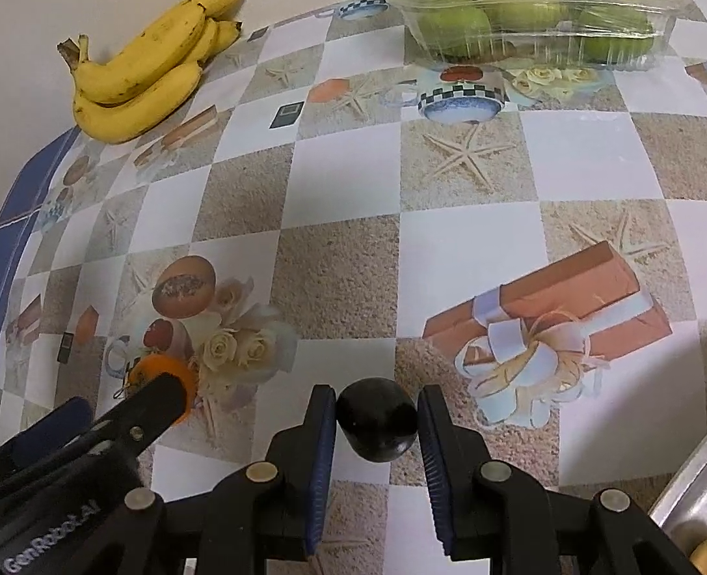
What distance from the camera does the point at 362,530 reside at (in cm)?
14.0

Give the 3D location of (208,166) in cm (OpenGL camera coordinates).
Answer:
(-10.2, 8.5, -25.9)

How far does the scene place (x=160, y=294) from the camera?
0.751ft

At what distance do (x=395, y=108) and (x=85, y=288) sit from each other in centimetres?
26.4

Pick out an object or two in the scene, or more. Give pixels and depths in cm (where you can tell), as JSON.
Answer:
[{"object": "clear plastic punnet", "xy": [537, 4]}, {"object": "desk", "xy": [348, 251], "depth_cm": 19.1}]

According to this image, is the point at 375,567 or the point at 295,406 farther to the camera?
the point at 295,406

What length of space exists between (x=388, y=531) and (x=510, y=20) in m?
0.262

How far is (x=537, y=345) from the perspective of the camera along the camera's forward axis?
0.144 m

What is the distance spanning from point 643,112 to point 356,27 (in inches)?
9.02

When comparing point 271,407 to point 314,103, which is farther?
point 314,103

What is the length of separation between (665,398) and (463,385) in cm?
8.5

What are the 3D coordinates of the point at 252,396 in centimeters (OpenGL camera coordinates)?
(-4.8, -5.1, -18.0)

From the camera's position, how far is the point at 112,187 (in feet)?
1.009

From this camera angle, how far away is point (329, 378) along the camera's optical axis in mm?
170

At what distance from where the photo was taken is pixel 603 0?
139 millimetres

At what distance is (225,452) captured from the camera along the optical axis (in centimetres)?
17.4

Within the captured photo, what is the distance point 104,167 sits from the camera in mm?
337
